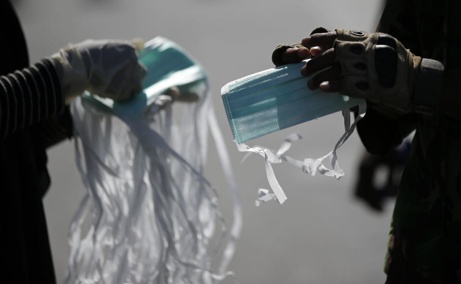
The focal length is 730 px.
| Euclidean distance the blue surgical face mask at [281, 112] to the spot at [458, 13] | 0.263 meters |
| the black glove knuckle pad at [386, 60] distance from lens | 0.904 meters |
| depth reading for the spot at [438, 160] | 0.985 meters |
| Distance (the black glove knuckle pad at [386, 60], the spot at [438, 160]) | 0.172 meters |
